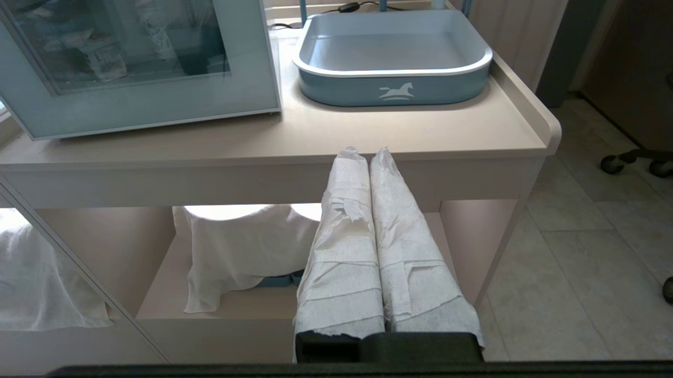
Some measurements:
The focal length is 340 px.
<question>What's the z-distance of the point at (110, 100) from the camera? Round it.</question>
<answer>Approximately 19 in.</answer>
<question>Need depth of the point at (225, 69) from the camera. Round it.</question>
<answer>That's 19 in.</answer>
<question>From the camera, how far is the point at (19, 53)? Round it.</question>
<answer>About 17 in from the camera.</answer>
